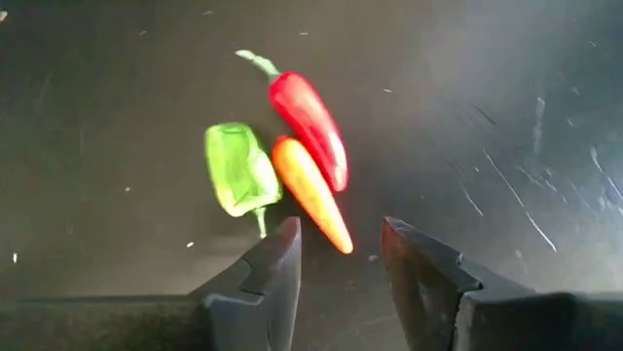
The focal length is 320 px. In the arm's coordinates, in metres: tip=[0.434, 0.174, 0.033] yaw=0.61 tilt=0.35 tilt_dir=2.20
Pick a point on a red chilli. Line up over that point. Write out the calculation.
Red chilli: pixel (311, 129)
Spot straight below the gripper: (342, 218)
Offset right in the picture ≈ -0.014 m
Offset up in the picture ≈ 0.038 m
Picture right, in the arm's axes = (cos(yaw), sin(yaw)) = (cos(0.61), sin(0.61)) = (0.820, 0.573)
Picture up, in the arm's axes = (-sin(yaw), cos(yaw)) = (-0.573, 0.820)
Move = offset right × picture right + offset up × picture up = -0.014 × (0.820, 0.573) + 0.038 × (-0.573, 0.820) = (-0.033, 0.023) m
Goal = tip + move = (0.434, 0.174) + (-0.033, 0.023) = (0.401, 0.197) m
Length of the move = √((-0.033)² + 0.023²) = 0.040 m
Lined up to begin with (within 0.02 m)? 0.040 ≥ 0.02, so no
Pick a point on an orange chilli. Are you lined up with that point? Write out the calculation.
Orange chilli: pixel (311, 193)
Spot straight below the gripper: (342, 218)
Offset right in the picture ≈ -0.013 m
Offset up in the picture ≈ 0.011 m
Picture right, in the arm's axes = (cos(yaw), sin(yaw)) = (cos(0.61), sin(0.61)) = (0.820, 0.573)
Picture up, in the arm's axes = (-sin(yaw), cos(yaw)) = (-0.573, 0.820)
Move = offset right × picture right + offset up × picture up = -0.013 × (0.820, 0.573) + 0.011 × (-0.573, 0.820) = (-0.017, 0.002) m
Goal = tip + move = (0.434, 0.174) + (-0.017, 0.002) = (0.417, 0.176) m
Length of the move = √((-0.017)² + 0.002²) = 0.017 m
Lined up (within 0.02 m)? 0.017 < 0.02, so yes
